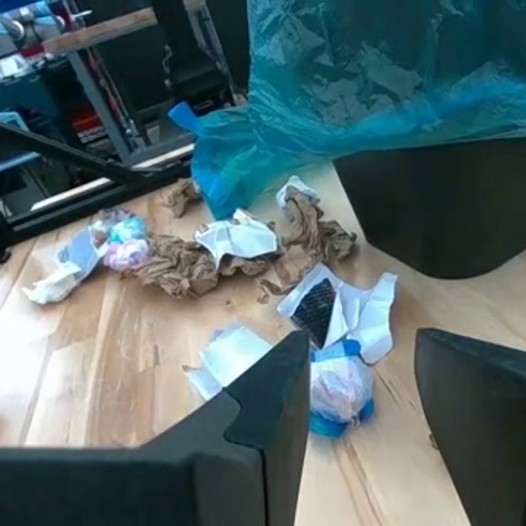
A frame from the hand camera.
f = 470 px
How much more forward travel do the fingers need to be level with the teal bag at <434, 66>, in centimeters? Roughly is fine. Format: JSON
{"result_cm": 18}
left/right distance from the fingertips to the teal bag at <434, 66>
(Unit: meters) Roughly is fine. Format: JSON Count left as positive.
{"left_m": -0.05}
